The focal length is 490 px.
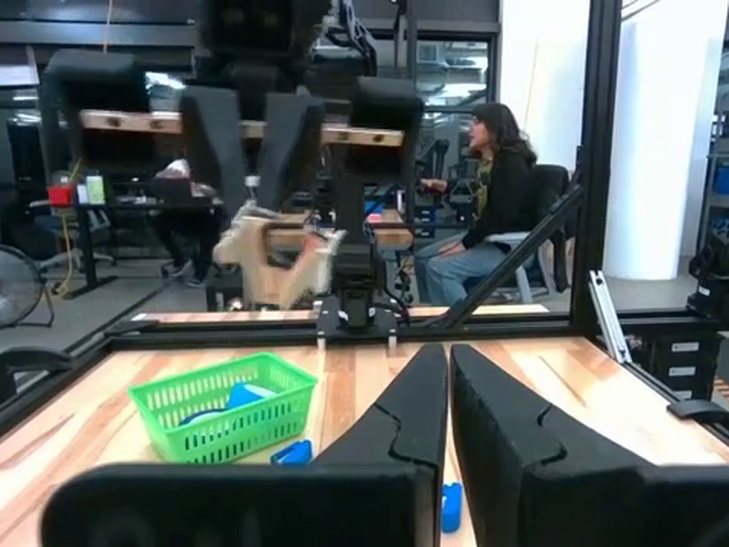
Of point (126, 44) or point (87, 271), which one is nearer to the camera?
point (87, 271)

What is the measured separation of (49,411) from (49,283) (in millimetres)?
4508

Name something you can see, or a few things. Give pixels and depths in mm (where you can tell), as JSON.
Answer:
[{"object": "green bin", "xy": [227, 403]}, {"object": "seated person", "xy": [500, 198], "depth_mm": 2307}]

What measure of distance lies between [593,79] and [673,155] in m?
4.091

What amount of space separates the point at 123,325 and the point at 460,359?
0.811 meters

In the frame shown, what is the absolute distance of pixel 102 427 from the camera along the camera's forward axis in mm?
533

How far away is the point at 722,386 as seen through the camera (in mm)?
2357

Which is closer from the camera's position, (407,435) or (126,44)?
(407,435)

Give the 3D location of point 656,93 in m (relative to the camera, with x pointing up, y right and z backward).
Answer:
(1.516, 2.461, -3.939)

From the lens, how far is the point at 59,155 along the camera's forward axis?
15.980 feet

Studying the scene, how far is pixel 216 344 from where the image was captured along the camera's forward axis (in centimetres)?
76.1

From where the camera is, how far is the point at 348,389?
0.601m

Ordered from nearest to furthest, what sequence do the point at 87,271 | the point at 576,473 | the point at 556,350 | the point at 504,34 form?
the point at 576,473 < the point at 556,350 < the point at 87,271 < the point at 504,34

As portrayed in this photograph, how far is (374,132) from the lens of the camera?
28.9 cm

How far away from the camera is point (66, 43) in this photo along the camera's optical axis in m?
4.823

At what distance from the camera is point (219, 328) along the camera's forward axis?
0.809 metres

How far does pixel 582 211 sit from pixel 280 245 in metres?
0.624

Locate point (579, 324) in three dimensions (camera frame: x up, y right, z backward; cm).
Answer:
(-8.2, 34.4, -76.0)
